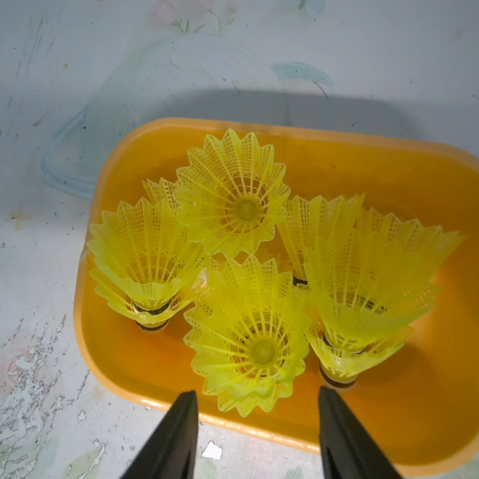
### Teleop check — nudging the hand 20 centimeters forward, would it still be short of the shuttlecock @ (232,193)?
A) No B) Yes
A)

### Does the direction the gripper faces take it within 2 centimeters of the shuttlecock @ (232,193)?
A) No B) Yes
A)

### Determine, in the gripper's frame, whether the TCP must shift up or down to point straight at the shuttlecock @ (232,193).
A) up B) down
A)

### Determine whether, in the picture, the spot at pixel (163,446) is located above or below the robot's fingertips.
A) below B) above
A)

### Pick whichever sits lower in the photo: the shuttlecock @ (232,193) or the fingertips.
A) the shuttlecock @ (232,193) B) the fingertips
B)

